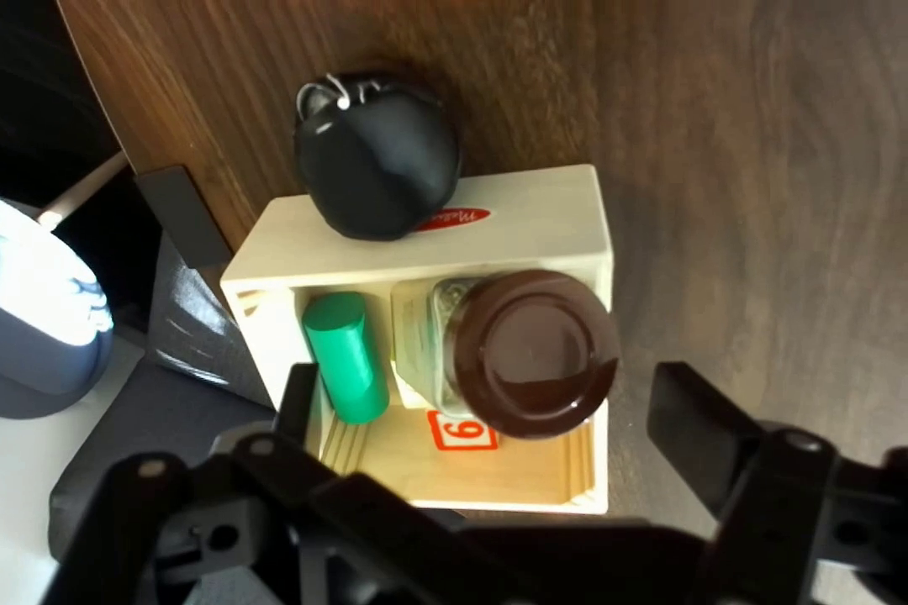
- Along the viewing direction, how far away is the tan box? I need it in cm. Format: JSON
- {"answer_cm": 21.0}
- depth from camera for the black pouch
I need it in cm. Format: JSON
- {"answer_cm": 19.0}
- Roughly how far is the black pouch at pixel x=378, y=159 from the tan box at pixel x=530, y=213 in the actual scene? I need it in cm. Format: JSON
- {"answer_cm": 5.7}
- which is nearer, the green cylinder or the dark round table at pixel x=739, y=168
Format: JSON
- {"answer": "dark round table"}
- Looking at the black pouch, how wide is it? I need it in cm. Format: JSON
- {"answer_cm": 5.4}
